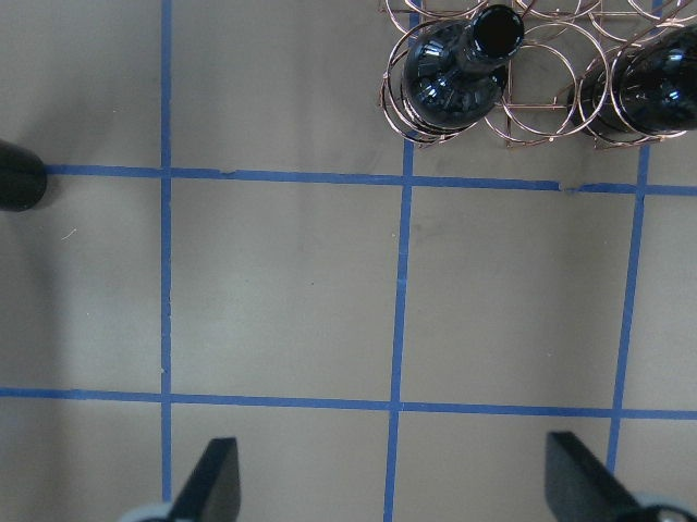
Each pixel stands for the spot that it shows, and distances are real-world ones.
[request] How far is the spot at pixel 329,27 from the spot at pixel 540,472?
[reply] 52.2cm.
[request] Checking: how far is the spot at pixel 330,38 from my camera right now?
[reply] 49.7cm.
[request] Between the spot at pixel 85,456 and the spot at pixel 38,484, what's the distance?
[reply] 6.5cm.
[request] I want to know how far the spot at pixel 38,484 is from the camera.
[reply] 55.7cm.
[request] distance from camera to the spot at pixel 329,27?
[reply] 49.6cm.
